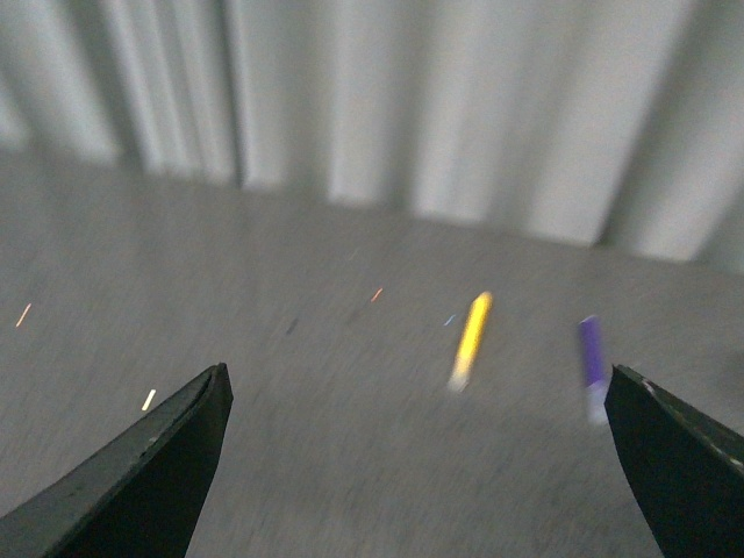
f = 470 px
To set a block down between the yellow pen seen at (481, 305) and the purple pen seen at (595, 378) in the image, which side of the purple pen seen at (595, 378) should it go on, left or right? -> left
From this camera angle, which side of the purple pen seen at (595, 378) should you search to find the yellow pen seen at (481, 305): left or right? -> left
